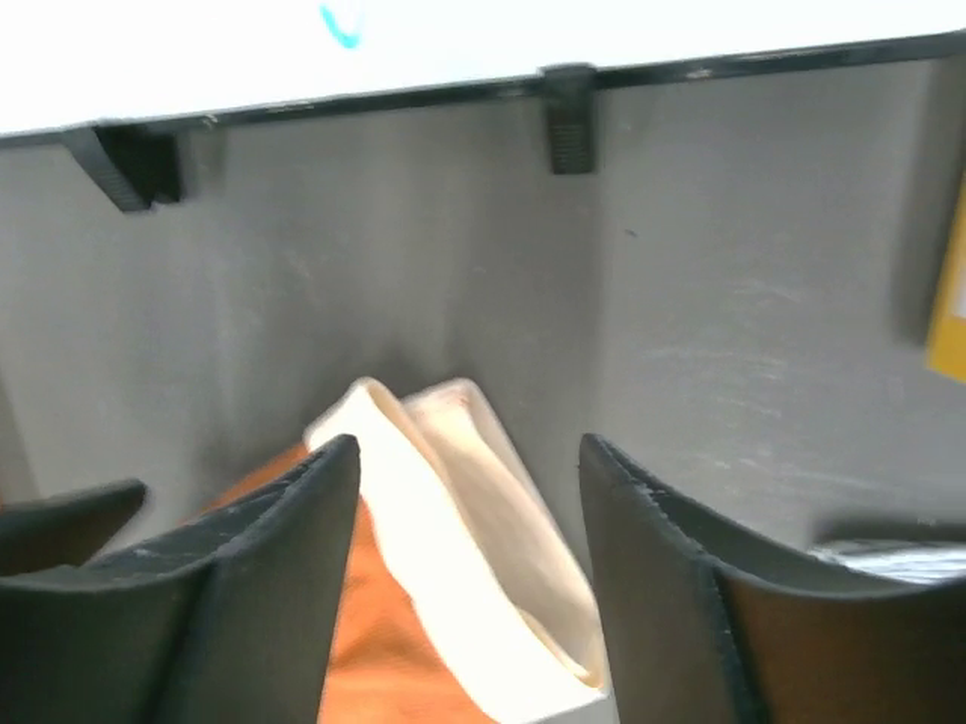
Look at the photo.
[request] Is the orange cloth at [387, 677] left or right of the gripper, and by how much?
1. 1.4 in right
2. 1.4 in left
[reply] 2
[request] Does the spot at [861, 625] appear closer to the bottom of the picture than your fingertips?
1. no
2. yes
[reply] 2
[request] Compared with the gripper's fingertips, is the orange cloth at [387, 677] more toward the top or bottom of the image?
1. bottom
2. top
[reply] 1
